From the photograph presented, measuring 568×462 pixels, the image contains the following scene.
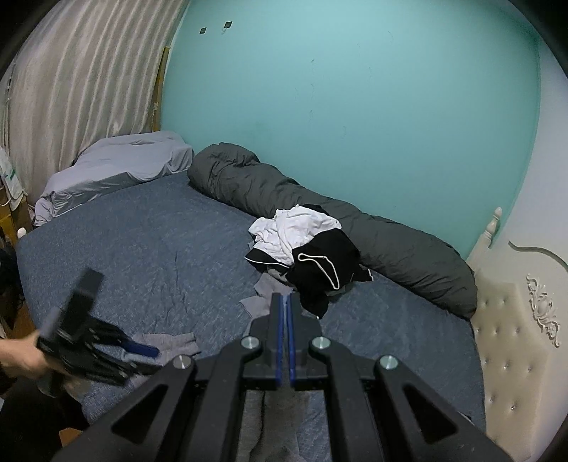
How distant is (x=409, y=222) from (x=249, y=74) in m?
1.494

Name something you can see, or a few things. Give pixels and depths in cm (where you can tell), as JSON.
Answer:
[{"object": "cream tufted headboard", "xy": [511, 338]}, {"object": "rolled dark grey duvet", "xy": [391, 235], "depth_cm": 102.4}]

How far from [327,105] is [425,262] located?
3.474 ft

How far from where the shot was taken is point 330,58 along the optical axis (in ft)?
3.216

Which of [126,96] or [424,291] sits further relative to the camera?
[126,96]

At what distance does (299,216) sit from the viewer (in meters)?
0.888

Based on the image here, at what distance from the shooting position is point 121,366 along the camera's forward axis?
0.511ft

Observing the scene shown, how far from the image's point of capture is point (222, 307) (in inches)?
24.33

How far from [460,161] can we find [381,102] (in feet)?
1.960

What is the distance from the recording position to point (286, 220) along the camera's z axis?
893 millimetres

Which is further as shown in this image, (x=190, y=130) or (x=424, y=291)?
(x=190, y=130)

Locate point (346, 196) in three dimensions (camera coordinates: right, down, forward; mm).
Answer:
(394, -291, 1303)

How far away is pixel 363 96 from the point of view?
3.356ft

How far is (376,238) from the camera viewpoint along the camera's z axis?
100.2 cm

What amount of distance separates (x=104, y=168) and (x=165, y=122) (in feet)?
3.633

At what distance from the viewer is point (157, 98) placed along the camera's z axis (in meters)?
1.508

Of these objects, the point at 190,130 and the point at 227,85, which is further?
the point at 190,130

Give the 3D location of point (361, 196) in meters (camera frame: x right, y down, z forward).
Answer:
(0.484, -0.288, 1.266)
